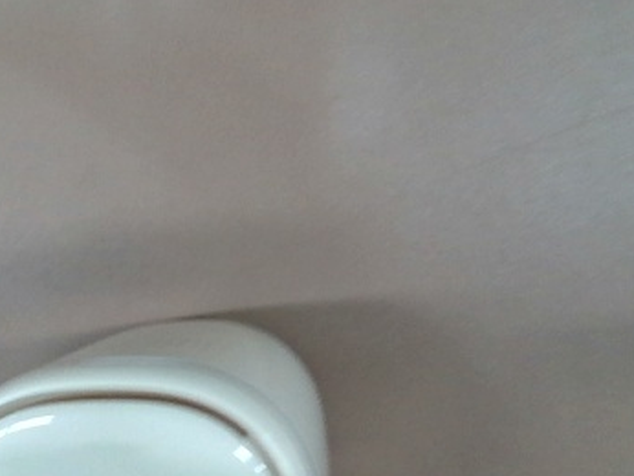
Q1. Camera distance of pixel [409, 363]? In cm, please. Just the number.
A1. 35.1

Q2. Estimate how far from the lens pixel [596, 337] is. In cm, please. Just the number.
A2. 34.5

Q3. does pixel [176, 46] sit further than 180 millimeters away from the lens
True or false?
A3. true

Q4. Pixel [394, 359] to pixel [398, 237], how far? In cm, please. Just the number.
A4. 6.1

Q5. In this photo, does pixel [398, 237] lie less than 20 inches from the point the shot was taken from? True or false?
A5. true

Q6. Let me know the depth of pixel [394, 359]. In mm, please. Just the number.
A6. 352

